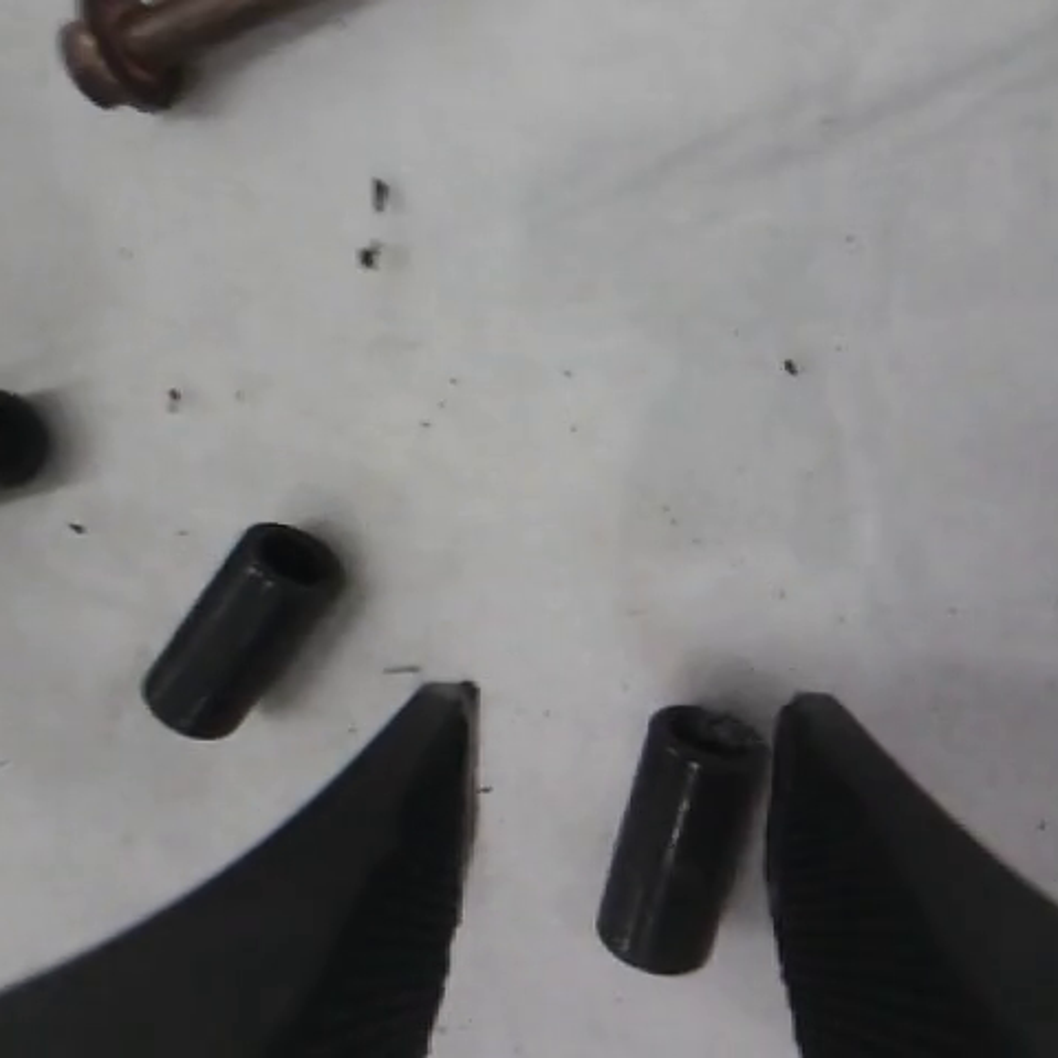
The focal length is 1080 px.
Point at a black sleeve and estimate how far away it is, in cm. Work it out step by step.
Location: (679, 843)
Endpoints: (644, 971), (717, 712)
Apparent size = √((717 − 644)² + (971 − 712)²) = 269 px
True size ≈ 3.8 cm
Distance from the camera = focal length × true size ÷ apparent size = 1080 × 3.8 ÷ 269 = 15.3 cm
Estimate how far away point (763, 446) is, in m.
0.15
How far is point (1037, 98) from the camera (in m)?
0.14
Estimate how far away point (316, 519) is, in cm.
18.2
